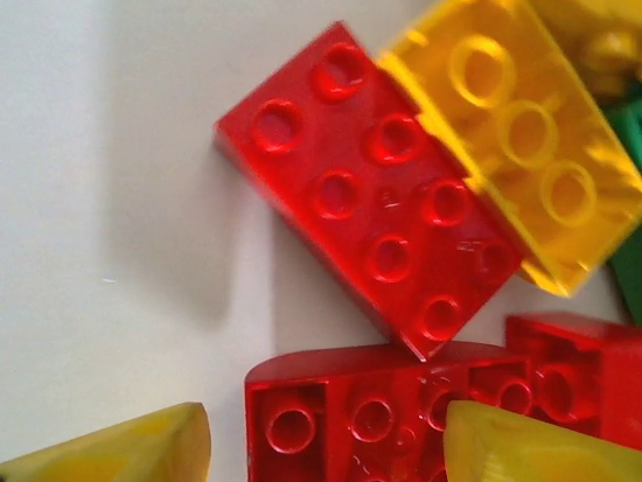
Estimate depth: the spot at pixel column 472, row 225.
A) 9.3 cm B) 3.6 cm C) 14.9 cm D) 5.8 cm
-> A
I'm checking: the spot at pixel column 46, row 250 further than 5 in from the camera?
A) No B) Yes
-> A
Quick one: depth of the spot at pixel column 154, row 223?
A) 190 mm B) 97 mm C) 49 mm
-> B
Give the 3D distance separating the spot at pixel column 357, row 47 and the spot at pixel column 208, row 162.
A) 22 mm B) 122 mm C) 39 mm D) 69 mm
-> C
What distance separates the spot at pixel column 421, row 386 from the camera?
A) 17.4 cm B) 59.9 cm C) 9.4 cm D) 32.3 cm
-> C
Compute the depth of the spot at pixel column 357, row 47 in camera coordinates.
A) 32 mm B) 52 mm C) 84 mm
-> C
